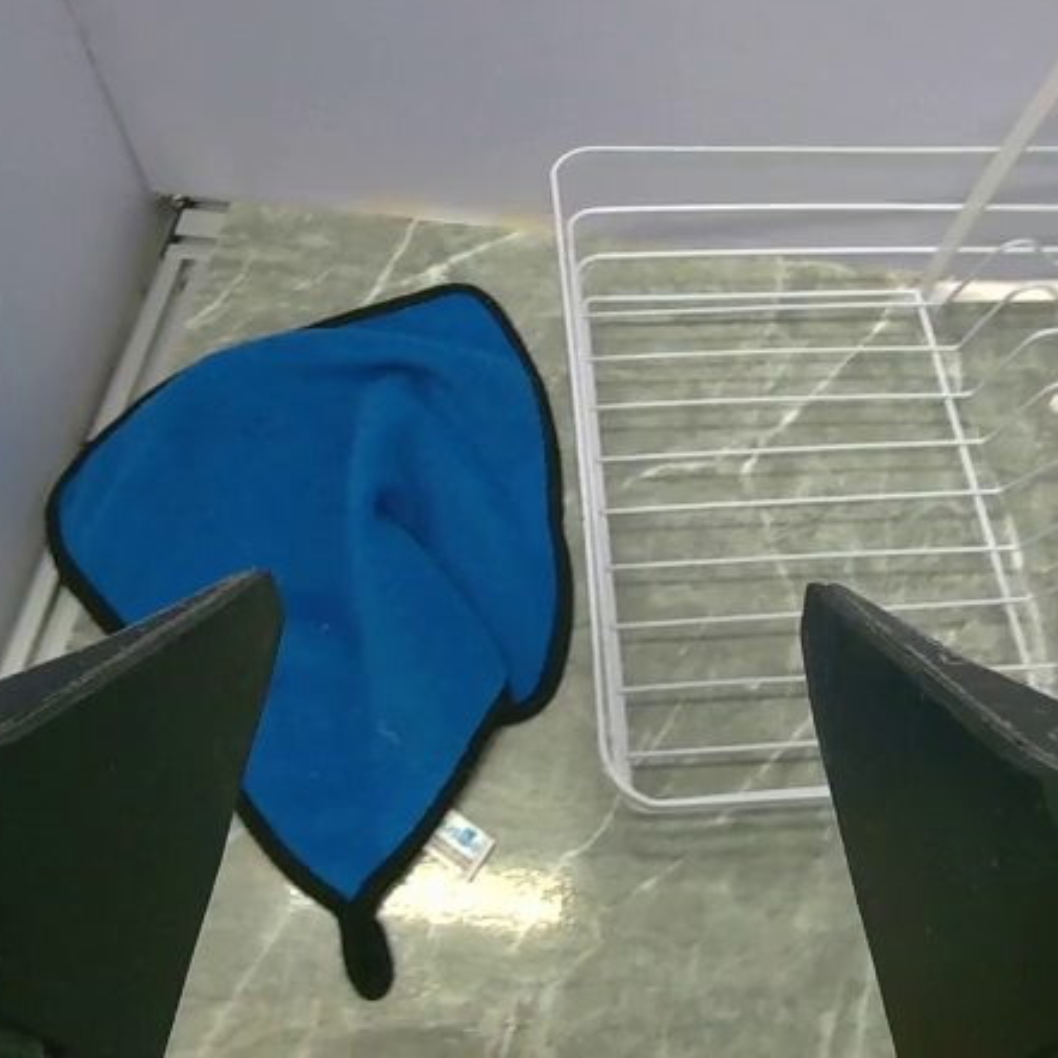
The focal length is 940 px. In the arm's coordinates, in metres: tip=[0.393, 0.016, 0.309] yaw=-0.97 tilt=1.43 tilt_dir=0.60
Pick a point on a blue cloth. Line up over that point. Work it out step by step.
Blue cloth: pixel (351, 555)
Spot straight below the gripper: (522, 887)
Error right in the image ≈ -0.083 m
Error up in the image ≈ 0.131 m
Image right, in the arm's axes = (cos(yaw), sin(yaw)) = (cos(-0.97), sin(-0.97)) = (0.565, -0.825)
Image up, in the arm's axes = (-sin(yaw), cos(yaw)) = (0.825, 0.565)
Move = error right · image right + error up · image up = -0.083 · (0.565, -0.825) + 0.131 · (0.825, 0.565) = (0.061, 0.142) m
Target = tip + move = (0.393, 0.016) + (0.061, 0.142) = (0.454, 0.158) m
Length of the move = √(0.061² + 0.142²) = 0.155 m
Lined up before moving (within 0.02 m)? 0.155 ≥ 0.02, so no
